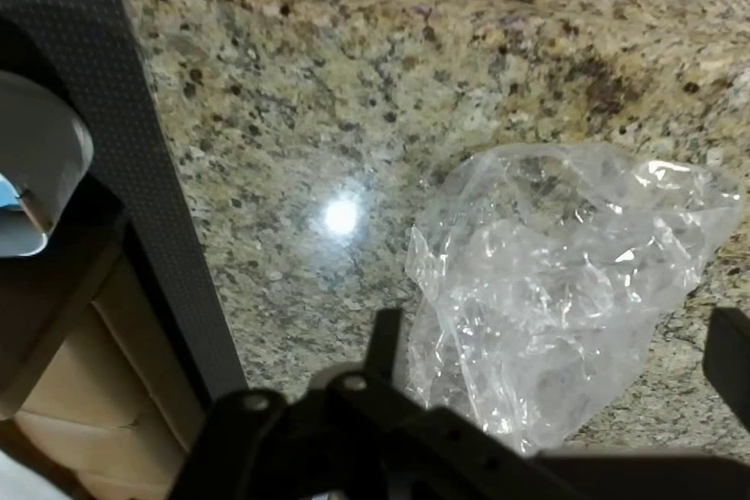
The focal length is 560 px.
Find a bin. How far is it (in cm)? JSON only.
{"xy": [33, 144], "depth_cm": 135.7}
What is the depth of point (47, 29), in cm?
132.6
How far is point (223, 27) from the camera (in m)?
0.273
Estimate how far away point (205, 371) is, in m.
2.427
